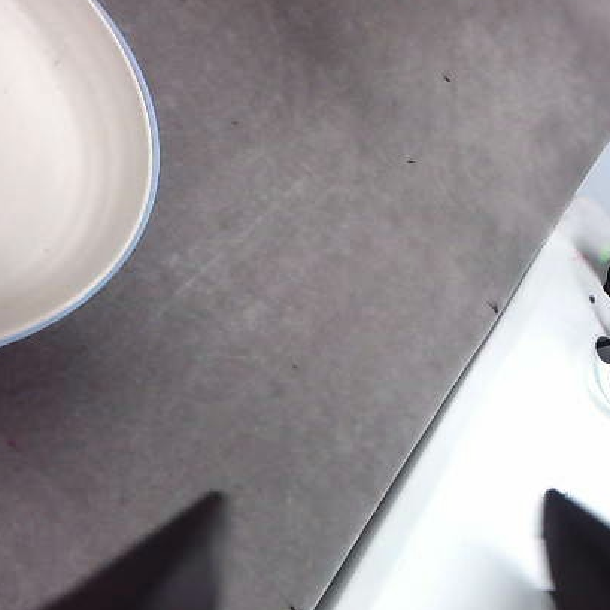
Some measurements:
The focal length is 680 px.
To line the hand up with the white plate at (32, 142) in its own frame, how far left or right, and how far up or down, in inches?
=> The gripper should go 5.8 in to the left and 2.0 in up.
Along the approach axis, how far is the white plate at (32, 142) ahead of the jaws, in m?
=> 0.187 m from the fingertips.
